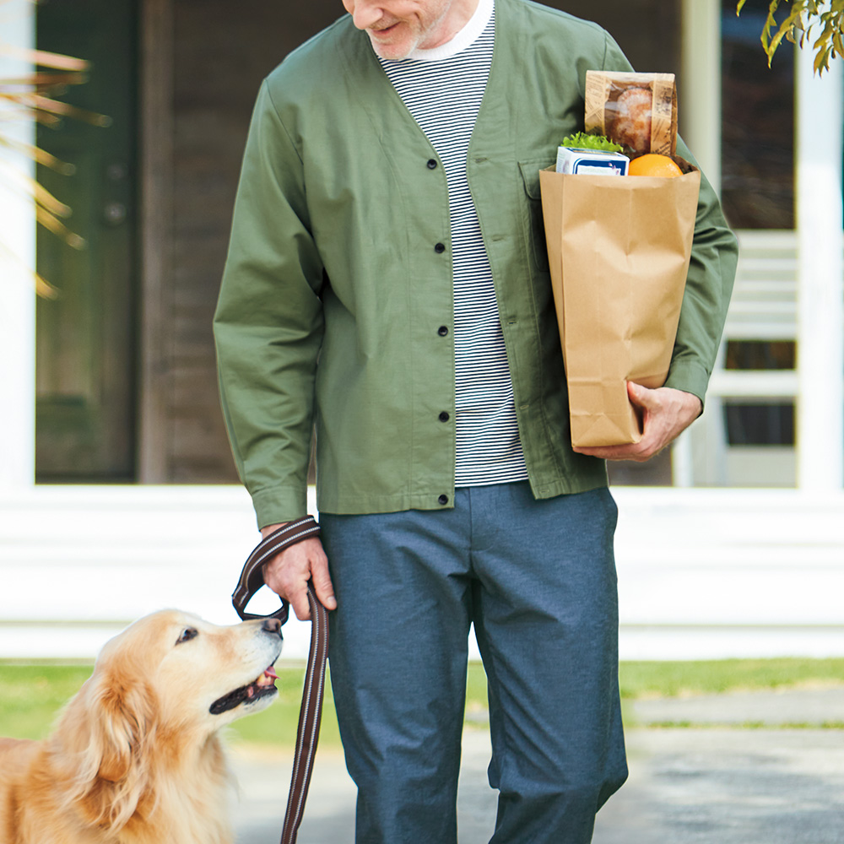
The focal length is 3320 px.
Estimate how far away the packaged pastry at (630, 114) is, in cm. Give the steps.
Opposite edges: (585, 114), (677, 114)
Physical size ≈ 12.5 cm
Size in pixels = 677 - 585 = 92 px
Depth = focal length × physical size / size in pixels = 3320 × 12.5 / 92 = 451.1 cm
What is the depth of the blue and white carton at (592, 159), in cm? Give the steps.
Opposite edges: (557, 159), (628, 167)
Physical size ≈ 9.6 cm
Size in pixels = √((628 - 557)² + (167 - 159)²) = 71 px
Depth = focal length × physical size / size in pixels = 3320 × 9.6 / 71 = 448.9 cm
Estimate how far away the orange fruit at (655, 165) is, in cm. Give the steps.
Opposite edges: (628, 167), (681, 170)
Physical size ≈ 7.1 cm
Size in pixels = √((681 - 628)² + (170 - 167)²) = 53 px
Depth = focal length × physical size / size in pixels = 3320 × 7.1 / 53 = 444.8 cm
